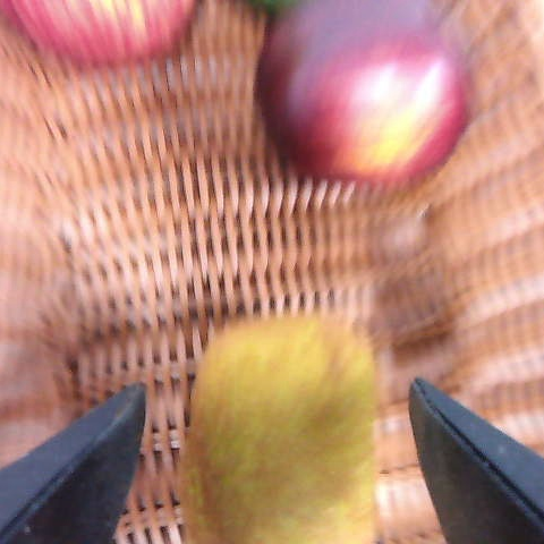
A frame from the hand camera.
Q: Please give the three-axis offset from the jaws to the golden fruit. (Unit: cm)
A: 0.0 cm left, 0.9 cm down and 0.1 cm back in the hand's frame.
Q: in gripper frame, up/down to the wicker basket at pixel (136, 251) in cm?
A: Around 1.4 cm up, I think.
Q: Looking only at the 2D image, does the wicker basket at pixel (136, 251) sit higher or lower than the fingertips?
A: In the 2D image, the wicker basket at pixel (136, 251) appears higher than the fingertips.
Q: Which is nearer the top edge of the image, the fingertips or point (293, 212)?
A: Point (293, 212) is nearer the top of the image than the fingertips.
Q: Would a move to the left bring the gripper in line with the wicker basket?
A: yes
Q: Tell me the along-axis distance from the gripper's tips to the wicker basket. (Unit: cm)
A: Looks like 6.8 cm.
